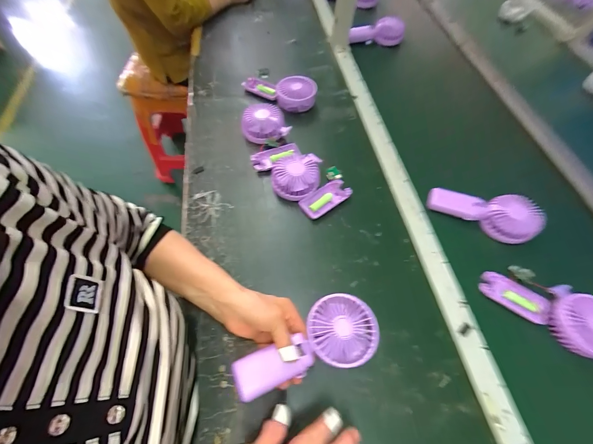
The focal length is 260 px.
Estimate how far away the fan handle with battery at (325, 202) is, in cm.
47.7
